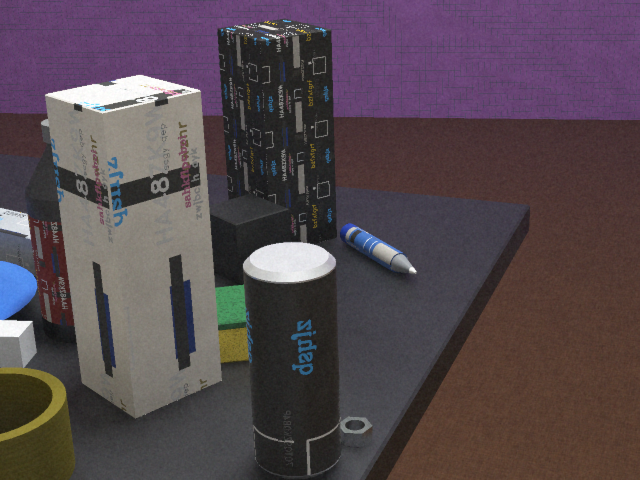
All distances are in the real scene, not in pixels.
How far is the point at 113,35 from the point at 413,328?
3.533 meters

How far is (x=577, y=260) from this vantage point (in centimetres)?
271.4

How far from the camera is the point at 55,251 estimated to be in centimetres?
78.1

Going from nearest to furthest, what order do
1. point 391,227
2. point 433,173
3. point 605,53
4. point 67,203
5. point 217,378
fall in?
1. point 67,203
2. point 217,378
3. point 391,227
4. point 433,173
5. point 605,53

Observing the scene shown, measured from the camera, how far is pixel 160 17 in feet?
13.356

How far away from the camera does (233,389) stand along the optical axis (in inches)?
28.92

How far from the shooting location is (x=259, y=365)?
0.608 metres

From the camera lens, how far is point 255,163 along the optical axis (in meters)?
0.944

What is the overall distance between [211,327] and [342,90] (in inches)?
133.90

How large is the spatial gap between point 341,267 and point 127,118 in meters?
0.336

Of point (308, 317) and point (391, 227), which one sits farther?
point (391, 227)

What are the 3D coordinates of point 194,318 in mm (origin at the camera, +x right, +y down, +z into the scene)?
(-84, 53, 714)

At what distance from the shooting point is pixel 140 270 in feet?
2.208

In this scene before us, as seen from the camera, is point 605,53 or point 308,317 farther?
point 605,53

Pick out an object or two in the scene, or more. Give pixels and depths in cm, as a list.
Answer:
- box (281,120): 92.2 cm

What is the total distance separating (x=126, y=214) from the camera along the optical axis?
2.149ft

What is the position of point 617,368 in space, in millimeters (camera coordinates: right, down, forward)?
(611, 264, 2181)

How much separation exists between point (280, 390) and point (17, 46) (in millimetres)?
3882
